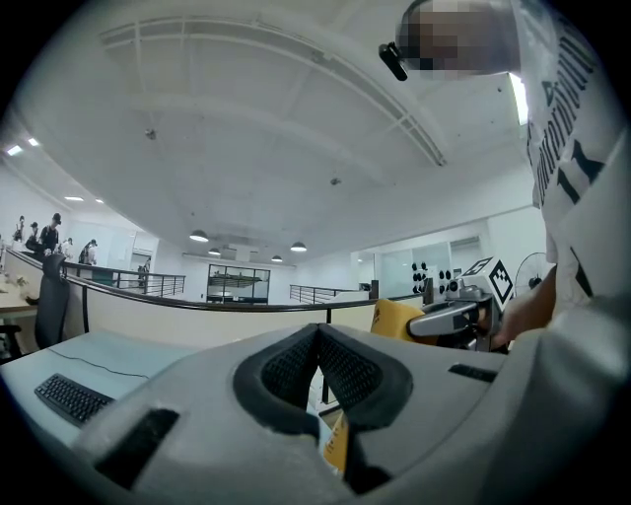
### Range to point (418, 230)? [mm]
The distance between the lens and point (418, 230) is 2694 mm.

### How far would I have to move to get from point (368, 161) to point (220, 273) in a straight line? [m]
The segment joining point (368, 161) and point (220, 273) has a length of 7.193 m.

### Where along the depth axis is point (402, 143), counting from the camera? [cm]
Looking through the camera, point (402, 143) is about 221.7 cm away.

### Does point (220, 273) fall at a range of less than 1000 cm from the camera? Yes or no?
Yes

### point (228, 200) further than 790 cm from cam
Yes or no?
No

